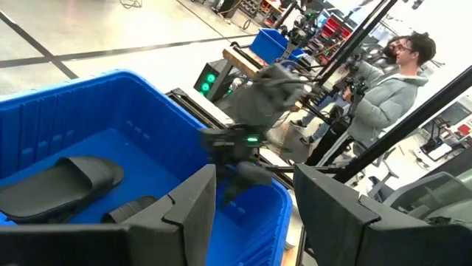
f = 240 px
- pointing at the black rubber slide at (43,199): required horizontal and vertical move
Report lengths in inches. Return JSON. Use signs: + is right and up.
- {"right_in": -12.9, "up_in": -6.9}
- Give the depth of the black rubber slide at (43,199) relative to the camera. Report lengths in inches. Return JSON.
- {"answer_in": 15.1}
